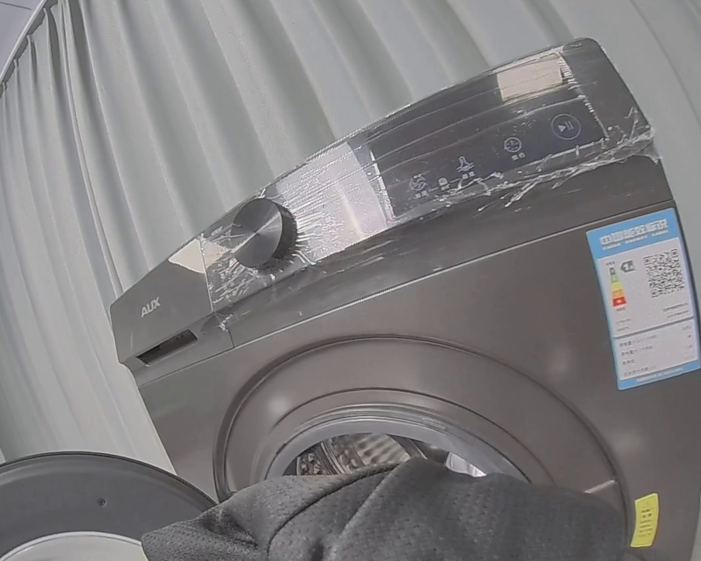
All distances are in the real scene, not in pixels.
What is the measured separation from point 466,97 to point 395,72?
0.685 metres

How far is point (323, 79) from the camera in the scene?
0.855 metres

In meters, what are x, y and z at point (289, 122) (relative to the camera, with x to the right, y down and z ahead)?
(-0.142, -0.398, 0.852)

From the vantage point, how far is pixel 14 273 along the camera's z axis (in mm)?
1507

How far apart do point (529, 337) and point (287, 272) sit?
0.623ft

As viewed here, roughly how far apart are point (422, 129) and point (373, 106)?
1.958 ft

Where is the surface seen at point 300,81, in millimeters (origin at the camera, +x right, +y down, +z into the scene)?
(-118, -535, 890)

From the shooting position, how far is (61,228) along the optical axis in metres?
1.244

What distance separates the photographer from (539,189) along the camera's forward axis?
21.8cm

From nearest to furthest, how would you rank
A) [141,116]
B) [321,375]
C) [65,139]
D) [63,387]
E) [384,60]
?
[321,375], [384,60], [141,116], [65,139], [63,387]

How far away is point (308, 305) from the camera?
289 mm

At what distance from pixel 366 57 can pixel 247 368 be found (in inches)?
31.27

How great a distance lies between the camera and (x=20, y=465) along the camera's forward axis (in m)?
0.222

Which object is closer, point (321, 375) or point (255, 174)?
point (321, 375)

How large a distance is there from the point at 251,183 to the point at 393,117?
29.26 inches

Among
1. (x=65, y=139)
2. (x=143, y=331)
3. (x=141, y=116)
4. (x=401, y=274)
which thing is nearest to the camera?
(x=401, y=274)

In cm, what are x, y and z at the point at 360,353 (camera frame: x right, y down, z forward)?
(0.9, 6.0, 28.5)

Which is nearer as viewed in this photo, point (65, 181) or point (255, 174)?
point (255, 174)

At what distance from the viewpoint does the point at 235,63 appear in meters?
0.920

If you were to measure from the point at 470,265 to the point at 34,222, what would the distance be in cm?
200.7

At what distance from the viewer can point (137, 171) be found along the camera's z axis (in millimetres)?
1049

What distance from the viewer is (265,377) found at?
324 millimetres

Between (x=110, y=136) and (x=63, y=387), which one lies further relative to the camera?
(x=63, y=387)
